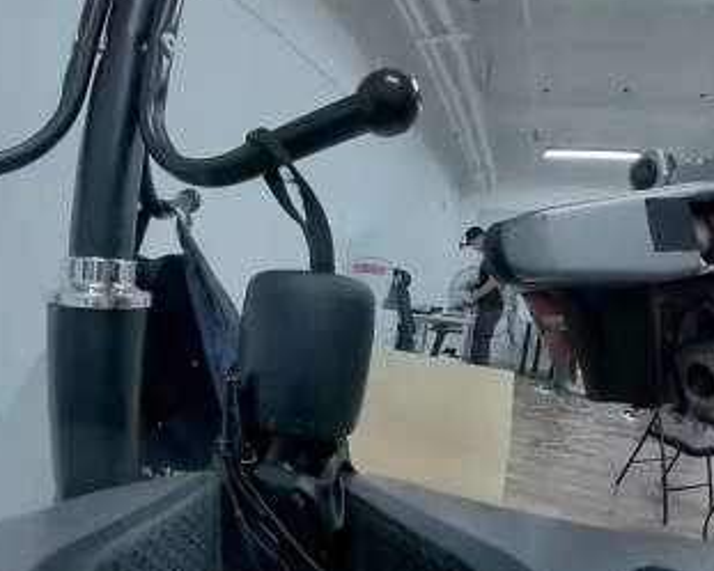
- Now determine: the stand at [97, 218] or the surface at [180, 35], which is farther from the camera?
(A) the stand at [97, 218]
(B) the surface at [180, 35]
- B
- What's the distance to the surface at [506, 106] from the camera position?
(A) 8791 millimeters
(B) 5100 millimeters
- B
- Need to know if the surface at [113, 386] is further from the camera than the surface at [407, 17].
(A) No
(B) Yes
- A
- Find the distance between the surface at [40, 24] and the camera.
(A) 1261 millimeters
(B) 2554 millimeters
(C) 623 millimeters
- C
